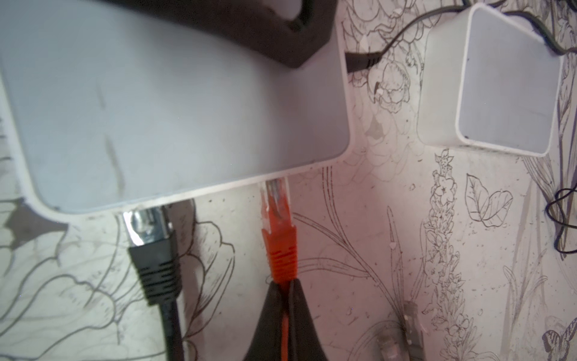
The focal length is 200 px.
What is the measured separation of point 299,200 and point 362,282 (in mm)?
65

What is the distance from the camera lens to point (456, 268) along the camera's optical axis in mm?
153

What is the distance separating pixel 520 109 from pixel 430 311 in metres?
0.138

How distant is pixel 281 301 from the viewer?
0.080 metres

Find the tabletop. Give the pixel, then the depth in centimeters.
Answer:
(359,234), 11.9 centimeters

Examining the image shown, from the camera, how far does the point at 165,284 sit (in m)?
0.076

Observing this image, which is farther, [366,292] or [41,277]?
[366,292]

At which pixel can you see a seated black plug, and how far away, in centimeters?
(156,259), 7.4 centimeters

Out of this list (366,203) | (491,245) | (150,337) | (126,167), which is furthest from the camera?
(491,245)

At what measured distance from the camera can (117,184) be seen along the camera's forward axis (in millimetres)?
60

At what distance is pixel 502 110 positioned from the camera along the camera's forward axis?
4.72 inches

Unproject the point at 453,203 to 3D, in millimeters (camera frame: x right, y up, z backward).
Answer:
(122, -19, -145)

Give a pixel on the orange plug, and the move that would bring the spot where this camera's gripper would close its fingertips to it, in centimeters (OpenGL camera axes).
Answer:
[279,238], offset (-0.1, 2.7, 1.4)

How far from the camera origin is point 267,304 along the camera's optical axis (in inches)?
3.03

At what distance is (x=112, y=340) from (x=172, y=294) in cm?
3.3

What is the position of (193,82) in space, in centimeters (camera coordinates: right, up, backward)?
(-2.8, 2.7, -6.3)

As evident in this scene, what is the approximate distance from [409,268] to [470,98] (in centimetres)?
10.2

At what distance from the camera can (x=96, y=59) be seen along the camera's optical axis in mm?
56

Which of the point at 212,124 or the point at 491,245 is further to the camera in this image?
the point at 491,245

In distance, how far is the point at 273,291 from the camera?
0.275ft
